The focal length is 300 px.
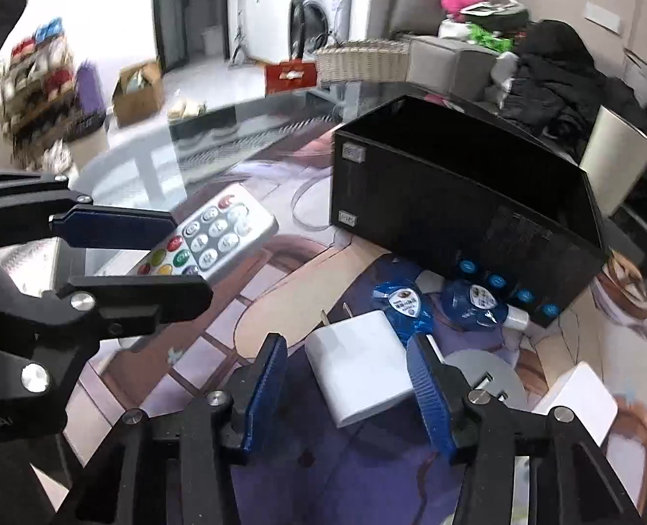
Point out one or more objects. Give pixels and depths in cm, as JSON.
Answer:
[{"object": "white plug charger", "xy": [361, 369], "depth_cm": 12.2}, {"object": "grey disc", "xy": [483, 369], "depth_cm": 12.9}, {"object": "white card", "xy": [580, 400], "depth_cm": 10.3}]

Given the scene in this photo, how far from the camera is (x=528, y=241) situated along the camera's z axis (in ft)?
0.429

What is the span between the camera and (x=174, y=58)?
231.2 centimetres

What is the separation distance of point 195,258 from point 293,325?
0.070 m

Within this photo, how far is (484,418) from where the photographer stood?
0.061 m

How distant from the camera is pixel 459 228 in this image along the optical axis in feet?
0.507

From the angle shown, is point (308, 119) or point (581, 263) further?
point (308, 119)

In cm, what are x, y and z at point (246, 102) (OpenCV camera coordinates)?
(-12.4, -25.1, 41.2)

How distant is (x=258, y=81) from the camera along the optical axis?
6.306 feet

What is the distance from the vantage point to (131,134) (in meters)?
1.455

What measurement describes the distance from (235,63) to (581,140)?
115.28 inches

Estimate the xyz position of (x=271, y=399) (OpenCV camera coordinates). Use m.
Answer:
(-0.017, 0.044, 0.089)

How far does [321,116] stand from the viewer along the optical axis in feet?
1.232

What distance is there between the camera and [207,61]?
2549 millimetres

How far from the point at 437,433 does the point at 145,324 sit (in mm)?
95

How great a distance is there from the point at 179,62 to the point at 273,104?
3151mm

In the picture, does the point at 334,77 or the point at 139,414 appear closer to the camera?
the point at 139,414

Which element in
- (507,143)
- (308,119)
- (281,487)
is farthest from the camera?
(308,119)
